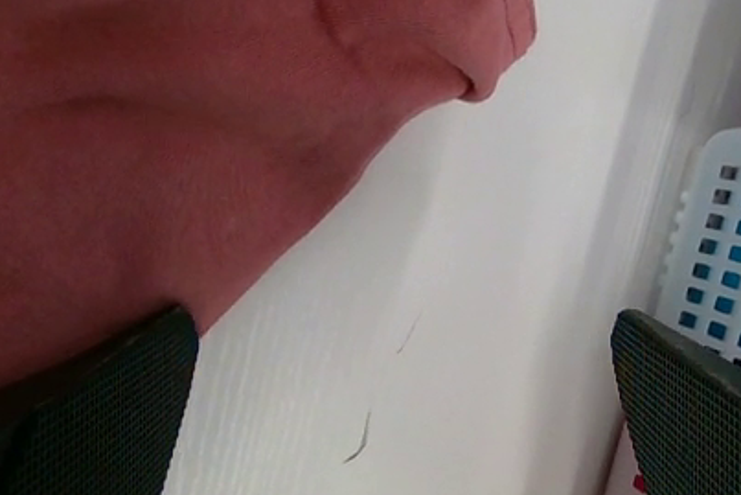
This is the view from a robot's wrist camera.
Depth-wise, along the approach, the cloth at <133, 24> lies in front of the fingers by 2 cm.
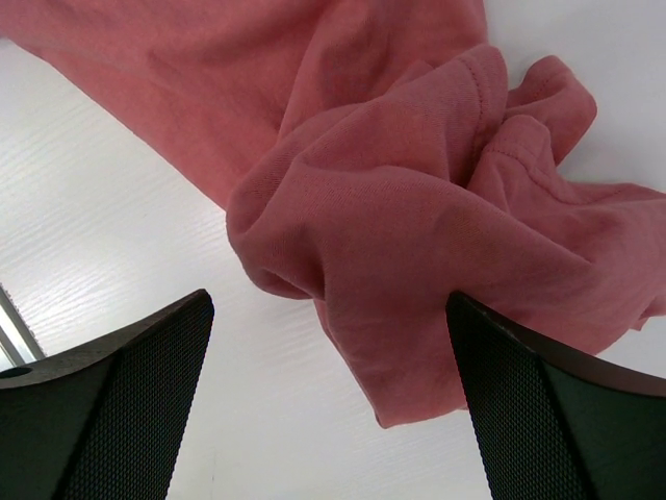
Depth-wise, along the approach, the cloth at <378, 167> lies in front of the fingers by 3 cm.
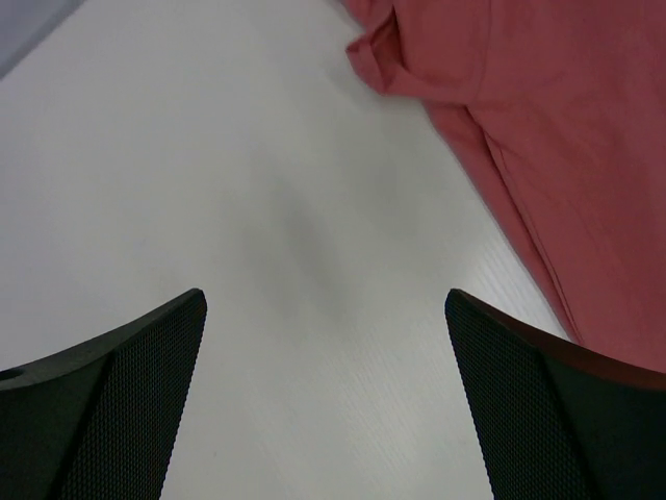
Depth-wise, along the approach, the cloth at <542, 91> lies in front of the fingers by 17 cm.
